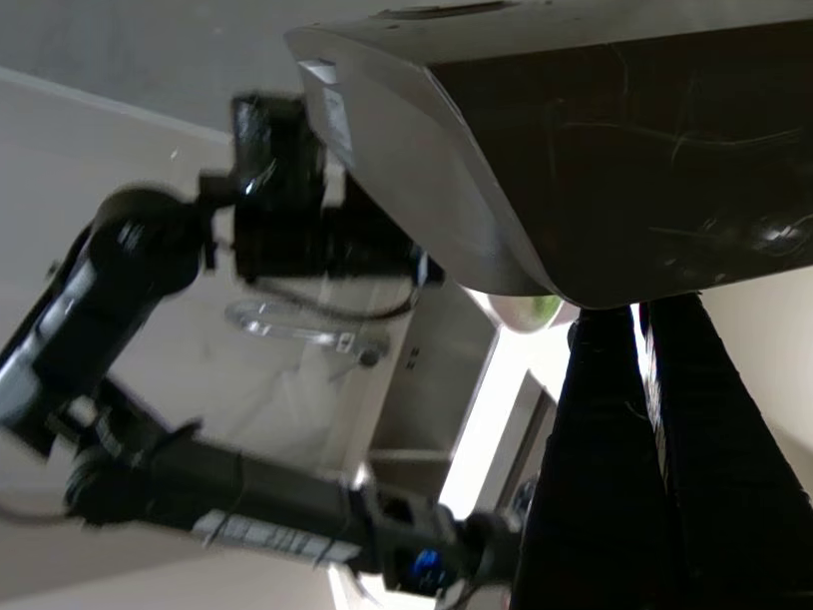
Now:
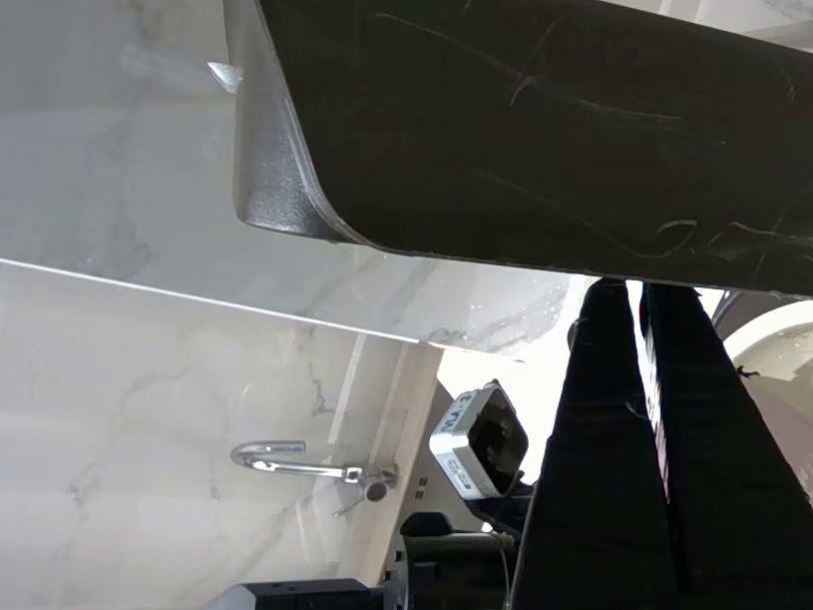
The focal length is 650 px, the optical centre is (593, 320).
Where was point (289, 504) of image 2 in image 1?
[279, 370]
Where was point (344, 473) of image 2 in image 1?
[336, 339]
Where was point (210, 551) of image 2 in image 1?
[204, 408]
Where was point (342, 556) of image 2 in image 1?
[333, 421]
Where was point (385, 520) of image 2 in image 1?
[376, 388]
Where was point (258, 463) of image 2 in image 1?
[252, 324]
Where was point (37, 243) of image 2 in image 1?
[24, 54]
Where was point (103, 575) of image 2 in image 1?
hidden
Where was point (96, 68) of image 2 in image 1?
out of view
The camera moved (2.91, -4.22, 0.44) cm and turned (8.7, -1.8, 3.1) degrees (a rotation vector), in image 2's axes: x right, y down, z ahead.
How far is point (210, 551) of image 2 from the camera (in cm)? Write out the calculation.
Same point in image 1: (204, 408)
Lens distortion: small
With the camera's turn undone = (204, 408) rotated by (-8.7, 1.8, -3.1) degrees = (226, 530)
Disparity in y = 530 − 551 = -21 px
Pixels from centre = 530 − 320 = 210 px
Depth = (focal length × move down − pixels from centre × move ahead) ÷ disparity = (650 × (-4.22) − 210 × 0.44) ÷ (-21) = (-2743 − 92.4) ÷ (-21) = -2835.4 ÷ (-21) = 135.0 cm
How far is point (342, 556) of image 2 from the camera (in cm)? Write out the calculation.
Same point in image 1: (333, 421)
Lens distortion: small
With the camera's turn undone = (333, 421) rotated by (-8.7, 1.8, -3.1) degrees = (356, 537)
Disparity in y = 537 − 556 = -19 px
Pixels from centre = 537 − 320 = 217 px
Depth = (focal length × move down − pixels from centre × move ahead) ÷ disparity = (650 × (-4.22) − 217 × 0.44) ÷ (-19) = (-2743 − 95.48) ÷ (-19) = -2838.48 ÷ (-19) = 149.4 cm
